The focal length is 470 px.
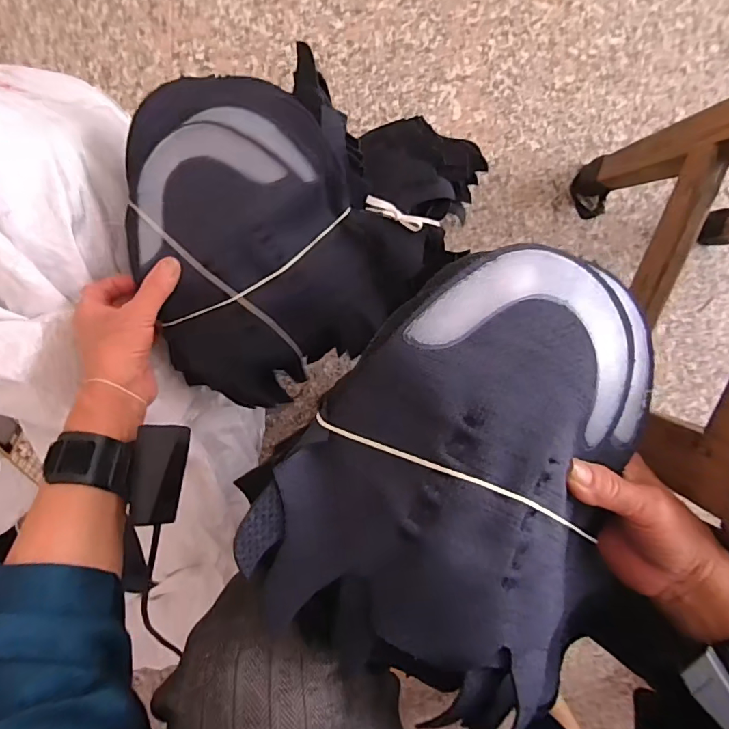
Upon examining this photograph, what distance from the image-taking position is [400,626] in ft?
0.793

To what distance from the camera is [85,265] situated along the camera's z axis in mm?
420

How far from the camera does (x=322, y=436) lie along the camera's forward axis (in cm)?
26.3

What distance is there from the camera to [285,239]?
15.73 inches

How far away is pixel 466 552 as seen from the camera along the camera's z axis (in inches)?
9.56

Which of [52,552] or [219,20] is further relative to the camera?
[219,20]

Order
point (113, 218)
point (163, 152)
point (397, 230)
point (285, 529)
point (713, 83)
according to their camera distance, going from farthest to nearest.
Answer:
point (713, 83) > point (397, 230) > point (113, 218) > point (163, 152) > point (285, 529)

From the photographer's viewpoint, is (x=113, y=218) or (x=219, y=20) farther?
(x=219, y=20)

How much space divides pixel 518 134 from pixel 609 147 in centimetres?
12.6

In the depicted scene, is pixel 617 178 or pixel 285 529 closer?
pixel 285 529

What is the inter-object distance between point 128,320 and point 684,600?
0.437 metres

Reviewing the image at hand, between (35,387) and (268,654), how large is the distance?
0.298m

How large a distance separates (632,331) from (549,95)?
19.15 inches

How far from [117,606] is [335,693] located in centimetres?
15.9

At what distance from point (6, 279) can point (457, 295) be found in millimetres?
380

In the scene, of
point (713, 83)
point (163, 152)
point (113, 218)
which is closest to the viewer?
point (163, 152)

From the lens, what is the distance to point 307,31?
592mm

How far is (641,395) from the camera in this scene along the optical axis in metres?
0.289

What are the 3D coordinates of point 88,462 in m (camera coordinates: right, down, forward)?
(-0.192, 0.068, 0.322)

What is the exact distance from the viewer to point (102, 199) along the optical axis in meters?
0.442

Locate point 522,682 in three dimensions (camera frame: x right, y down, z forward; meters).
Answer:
(0.084, 0.171, 0.259)

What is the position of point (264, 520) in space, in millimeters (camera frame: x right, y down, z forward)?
(-55, 85, 255)

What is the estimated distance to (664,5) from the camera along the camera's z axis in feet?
2.027
